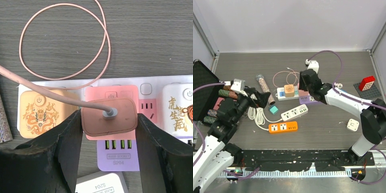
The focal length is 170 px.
At what distance from the camera does the grey tabletop @ (183, 32) appear (centimetres)? Just the number. 26.7
Tell which is farther away: the spot at pixel (75, 78) or the pink rounded plug @ (95, 122). spot at pixel (75, 78)
What's the distance from my viewpoint to the spot at pixel (34, 19) (centimetres)? Just the number. 32.7
Is the spot at pixel (39, 118) more in the foreground than the spot at pixel (17, 13)? Return a boolean. true
How far back from the lens is the white power strip @ (183, 78) (centimetres)? Just the number. 23.1
